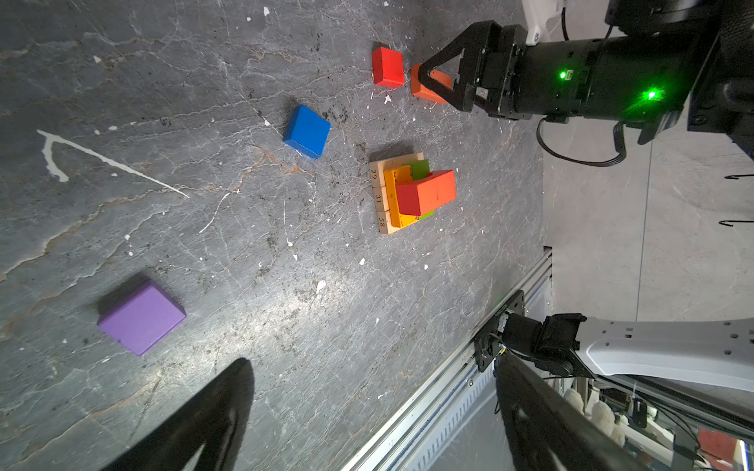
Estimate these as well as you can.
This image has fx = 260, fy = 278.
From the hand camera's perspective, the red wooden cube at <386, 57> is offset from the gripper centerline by 107mm up.
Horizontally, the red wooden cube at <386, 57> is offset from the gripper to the right.
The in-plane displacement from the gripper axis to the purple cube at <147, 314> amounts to 137mm left and 31mm down.
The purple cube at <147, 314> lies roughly 153mm from the fingertips.
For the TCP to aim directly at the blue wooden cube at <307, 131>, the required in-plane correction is 54mm left and 53mm up.
